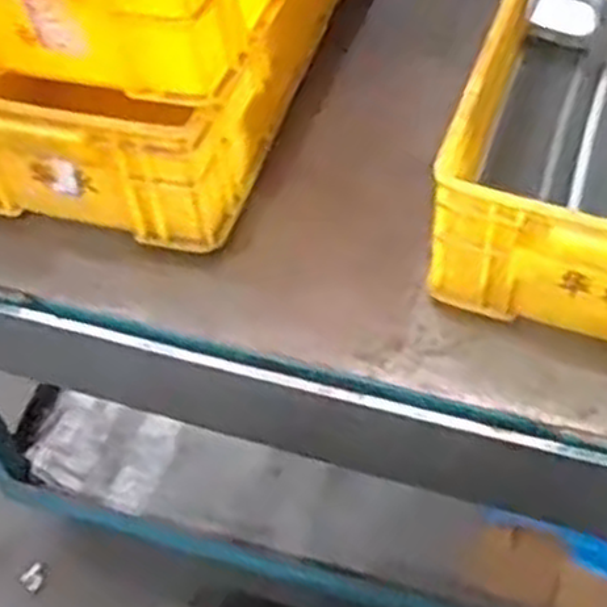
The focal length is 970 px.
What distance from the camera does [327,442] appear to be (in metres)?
1.285

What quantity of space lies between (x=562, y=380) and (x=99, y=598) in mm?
767

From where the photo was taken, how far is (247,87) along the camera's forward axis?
973 mm

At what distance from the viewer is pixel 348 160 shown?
43.57 inches

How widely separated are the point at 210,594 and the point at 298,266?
536 mm

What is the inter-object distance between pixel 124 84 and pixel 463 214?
0.324 m

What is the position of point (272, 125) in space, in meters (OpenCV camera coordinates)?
(-0.035, -0.204, 1.096)

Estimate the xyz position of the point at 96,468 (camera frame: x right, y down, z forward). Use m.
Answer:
(-0.286, 0.224, 1.431)

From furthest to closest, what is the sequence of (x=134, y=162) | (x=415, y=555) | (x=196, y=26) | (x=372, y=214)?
(x=415, y=555)
(x=372, y=214)
(x=134, y=162)
(x=196, y=26)

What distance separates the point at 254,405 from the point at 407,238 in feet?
1.014

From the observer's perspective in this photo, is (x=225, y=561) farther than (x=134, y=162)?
Yes

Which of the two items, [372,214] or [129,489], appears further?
[129,489]

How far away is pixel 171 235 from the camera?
97.9 cm

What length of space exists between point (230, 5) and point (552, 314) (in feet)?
1.339

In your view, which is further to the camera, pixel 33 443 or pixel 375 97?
pixel 33 443

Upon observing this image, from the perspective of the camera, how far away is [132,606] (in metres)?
1.385

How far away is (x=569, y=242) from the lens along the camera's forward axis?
799 millimetres

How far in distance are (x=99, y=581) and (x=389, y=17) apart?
851mm

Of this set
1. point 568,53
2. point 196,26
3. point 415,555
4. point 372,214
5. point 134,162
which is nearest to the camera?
point 196,26

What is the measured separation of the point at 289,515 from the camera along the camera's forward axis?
1405 mm

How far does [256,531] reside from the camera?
1400 millimetres

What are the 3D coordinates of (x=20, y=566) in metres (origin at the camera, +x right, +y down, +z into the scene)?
(-0.396, 0.364, 1.475)

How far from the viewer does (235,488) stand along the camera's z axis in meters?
1.427
